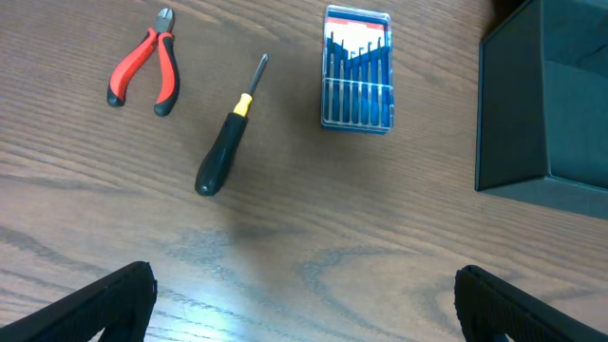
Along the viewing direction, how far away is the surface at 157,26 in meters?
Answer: approx. 0.291 m
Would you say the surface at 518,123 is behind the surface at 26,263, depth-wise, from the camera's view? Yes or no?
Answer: yes
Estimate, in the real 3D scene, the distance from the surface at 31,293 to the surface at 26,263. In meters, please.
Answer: approx. 0.023 m
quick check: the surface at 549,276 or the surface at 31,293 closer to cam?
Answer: the surface at 31,293
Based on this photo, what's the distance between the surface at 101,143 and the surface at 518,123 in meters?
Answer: approx. 0.367 m
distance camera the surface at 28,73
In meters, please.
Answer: approx. 0.268 m
